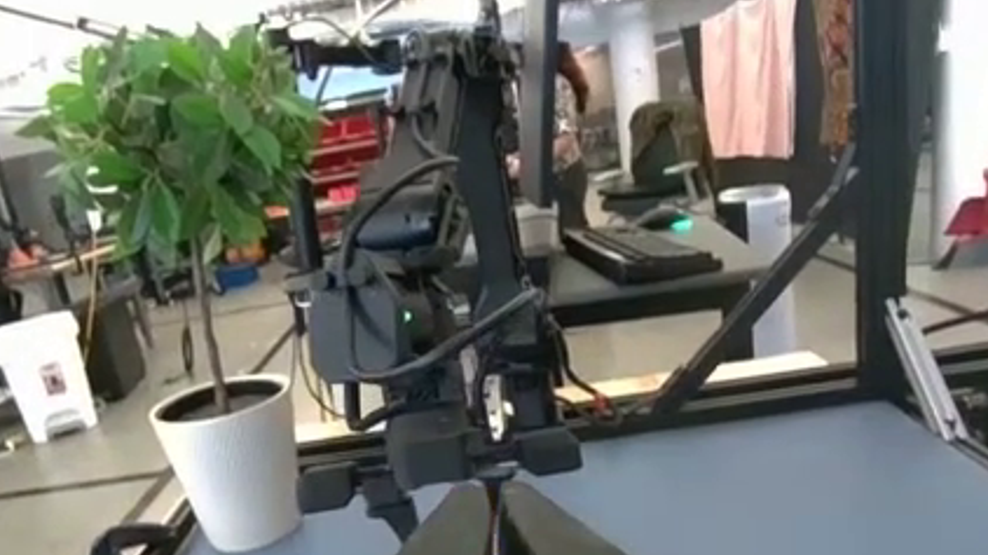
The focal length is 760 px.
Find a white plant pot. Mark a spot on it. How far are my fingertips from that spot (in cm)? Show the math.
Where the fingertips would meet: pixel (494, 514), depth ~ 11.0 cm
White plant pot: pixel (232, 453), depth ~ 66.3 cm
Forward = object depth - fingertip depth = 66.3 - 11.0 = 55.3 cm
Right of the fingertips ~ -17.7 cm
Down from the fingertips ~ 4.4 cm
Straight-line distance = sqrt(forward**2 + right**2 + down**2) = sqrt(55.3**2 + (-17.7)**2 + 4.4**2) = 58.2 cm
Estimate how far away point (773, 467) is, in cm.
68.1
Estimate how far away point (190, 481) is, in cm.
68.3
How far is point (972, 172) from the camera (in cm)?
363.1
